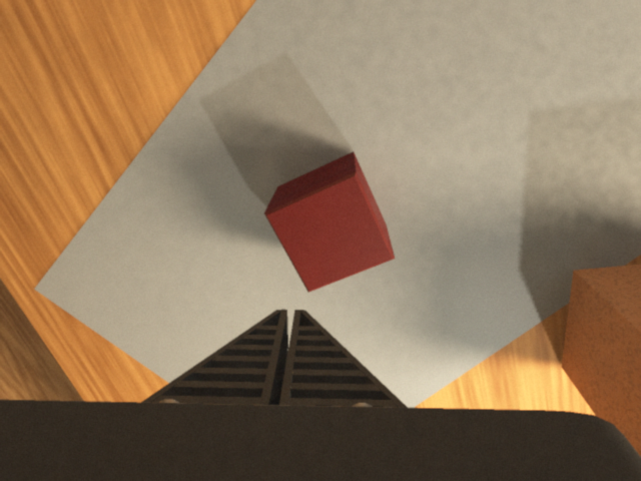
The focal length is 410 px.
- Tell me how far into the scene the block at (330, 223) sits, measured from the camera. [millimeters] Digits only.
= 200
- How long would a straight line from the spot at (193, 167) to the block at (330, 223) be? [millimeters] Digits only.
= 96
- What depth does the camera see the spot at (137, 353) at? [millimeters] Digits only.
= 301
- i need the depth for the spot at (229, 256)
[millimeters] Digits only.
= 265
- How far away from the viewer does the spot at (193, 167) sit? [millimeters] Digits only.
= 243
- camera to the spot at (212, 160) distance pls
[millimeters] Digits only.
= 241
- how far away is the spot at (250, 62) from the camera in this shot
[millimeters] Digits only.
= 218
